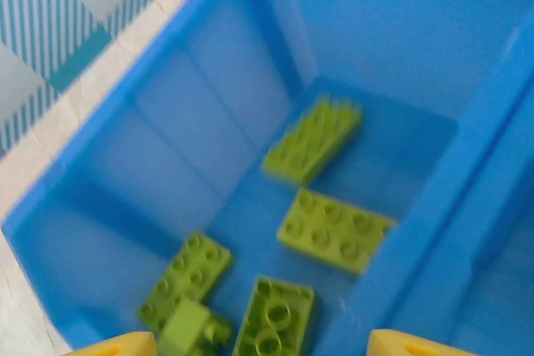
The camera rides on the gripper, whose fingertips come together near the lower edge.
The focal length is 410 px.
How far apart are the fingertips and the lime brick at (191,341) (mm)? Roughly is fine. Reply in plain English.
120 millimetres, roughly.
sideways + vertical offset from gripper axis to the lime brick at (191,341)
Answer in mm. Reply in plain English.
Go 33 millimetres left and 81 millimetres down.
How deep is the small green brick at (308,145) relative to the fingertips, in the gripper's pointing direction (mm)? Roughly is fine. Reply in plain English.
166 millimetres or so.
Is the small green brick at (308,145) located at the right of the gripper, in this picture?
yes
